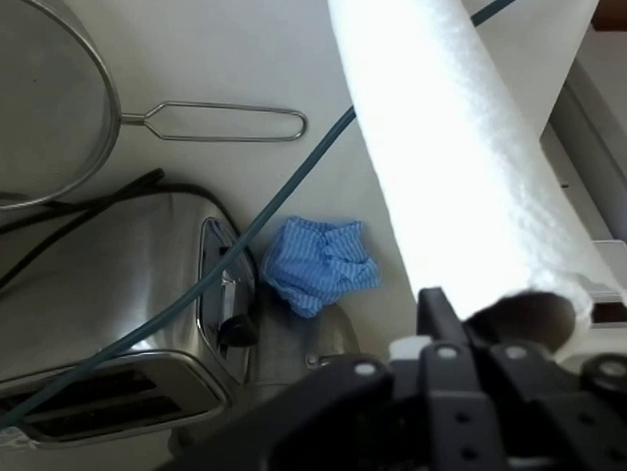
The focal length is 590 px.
How far away does the blue cloth located at (319, 263) sit from the point where this was shot? (Unit: meters) Return JSON.

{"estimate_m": 0.62}

What depth would a depth sensor at the camera report for the spot at (369, 328)? (Unit: meters) Return JSON.

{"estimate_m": 0.80}

Depth estimate for the spot at (433, 307), please. (Unit: meters) Return JSON.

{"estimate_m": 0.15}

